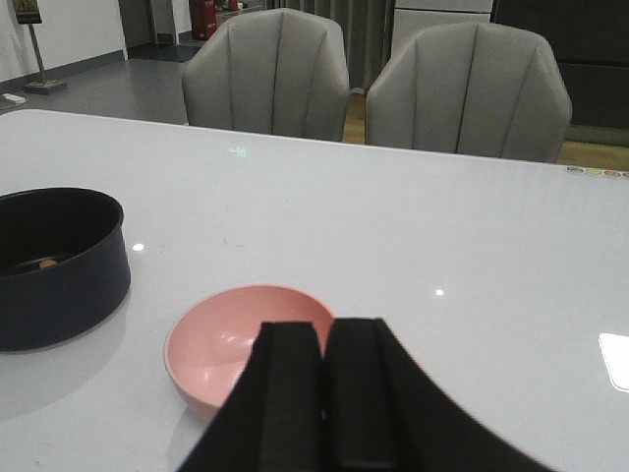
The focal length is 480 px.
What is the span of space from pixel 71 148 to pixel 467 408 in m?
0.780

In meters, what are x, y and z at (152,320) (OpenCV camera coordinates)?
(-0.154, 0.093, 0.472)

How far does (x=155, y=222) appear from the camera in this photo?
0.639 metres

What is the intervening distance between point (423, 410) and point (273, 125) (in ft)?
4.635

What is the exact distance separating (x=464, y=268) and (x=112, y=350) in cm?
37.9

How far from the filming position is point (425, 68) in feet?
4.052

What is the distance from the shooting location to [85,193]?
0.530 meters

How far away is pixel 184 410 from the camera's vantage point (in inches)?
15.01

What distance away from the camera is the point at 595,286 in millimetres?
533

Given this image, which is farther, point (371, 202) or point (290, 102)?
point (290, 102)

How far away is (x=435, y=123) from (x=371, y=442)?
1274mm

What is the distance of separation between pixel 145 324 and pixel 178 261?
109 millimetres

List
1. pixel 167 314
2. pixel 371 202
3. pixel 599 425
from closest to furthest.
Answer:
pixel 599 425 < pixel 167 314 < pixel 371 202

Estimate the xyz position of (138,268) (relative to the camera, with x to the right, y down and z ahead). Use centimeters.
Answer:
(-19.5, 5.0, 54.6)

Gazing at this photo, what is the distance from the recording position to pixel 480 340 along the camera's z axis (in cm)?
45.6

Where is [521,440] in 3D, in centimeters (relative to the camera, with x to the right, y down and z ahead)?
(15.6, 16.1, 36.4)

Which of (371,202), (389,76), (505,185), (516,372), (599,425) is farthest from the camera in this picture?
(389,76)

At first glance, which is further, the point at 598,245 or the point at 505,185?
the point at 505,185

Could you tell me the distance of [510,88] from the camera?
3.888 feet

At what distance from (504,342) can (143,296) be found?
0.359 metres

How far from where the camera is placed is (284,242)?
603 millimetres

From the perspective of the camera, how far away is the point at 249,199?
27.73 inches

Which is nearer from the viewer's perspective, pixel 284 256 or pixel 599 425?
pixel 599 425
